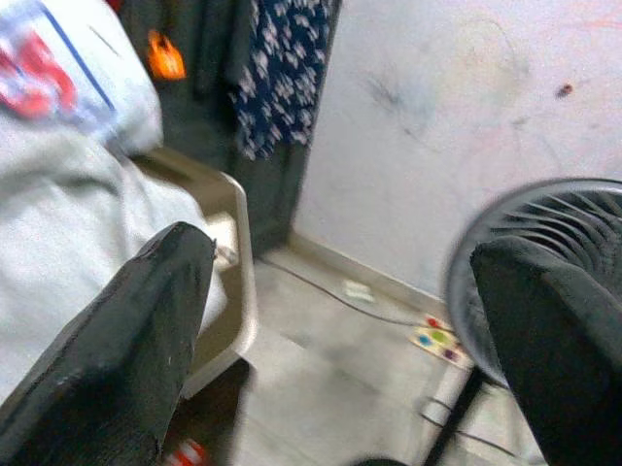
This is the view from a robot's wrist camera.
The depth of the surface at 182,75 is 80.4 centimeters.
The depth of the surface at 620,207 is 39.1 centimeters.
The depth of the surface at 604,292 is 6.9 centimeters.
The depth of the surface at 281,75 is 104.9 centimeters.
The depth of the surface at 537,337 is 7.5 centimeters.
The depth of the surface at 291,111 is 115.4 centimeters.
